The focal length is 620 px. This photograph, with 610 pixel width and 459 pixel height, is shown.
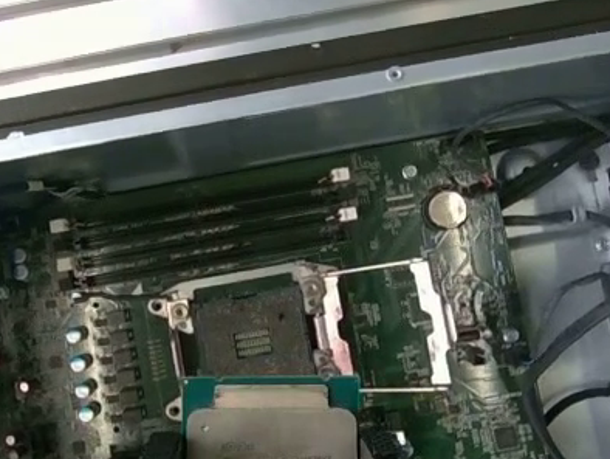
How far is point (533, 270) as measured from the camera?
35.7 centimetres

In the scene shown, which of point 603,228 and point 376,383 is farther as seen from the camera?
point 603,228

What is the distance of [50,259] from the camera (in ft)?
1.04

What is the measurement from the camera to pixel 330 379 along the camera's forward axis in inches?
6.66

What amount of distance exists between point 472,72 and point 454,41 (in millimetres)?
11

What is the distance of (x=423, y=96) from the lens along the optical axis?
24.3cm

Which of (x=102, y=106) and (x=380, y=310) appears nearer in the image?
(x=102, y=106)

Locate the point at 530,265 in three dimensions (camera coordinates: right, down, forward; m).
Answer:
(0.124, 0.020, 0.357)

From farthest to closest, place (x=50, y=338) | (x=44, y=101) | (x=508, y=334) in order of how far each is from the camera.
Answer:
(x=508, y=334) > (x=50, y=338) > (x=44, y=101)

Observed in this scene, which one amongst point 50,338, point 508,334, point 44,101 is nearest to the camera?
point 44,101

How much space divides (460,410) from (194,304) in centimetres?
15.0

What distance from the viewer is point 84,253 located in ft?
1.03

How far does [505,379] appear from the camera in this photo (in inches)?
13.26

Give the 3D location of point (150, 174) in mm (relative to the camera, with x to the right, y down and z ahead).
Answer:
(-83, -30, 324)

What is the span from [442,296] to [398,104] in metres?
0.13

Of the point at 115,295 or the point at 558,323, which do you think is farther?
the point at 558,323

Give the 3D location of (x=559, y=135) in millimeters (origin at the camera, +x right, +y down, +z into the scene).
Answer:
(142, -53, 363)

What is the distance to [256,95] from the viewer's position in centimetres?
18.3

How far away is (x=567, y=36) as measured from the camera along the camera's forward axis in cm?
19.3

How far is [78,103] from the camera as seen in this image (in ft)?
0.58

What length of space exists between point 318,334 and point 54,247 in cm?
14.3

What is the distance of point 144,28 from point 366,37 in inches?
8.31

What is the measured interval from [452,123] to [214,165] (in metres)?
0.12
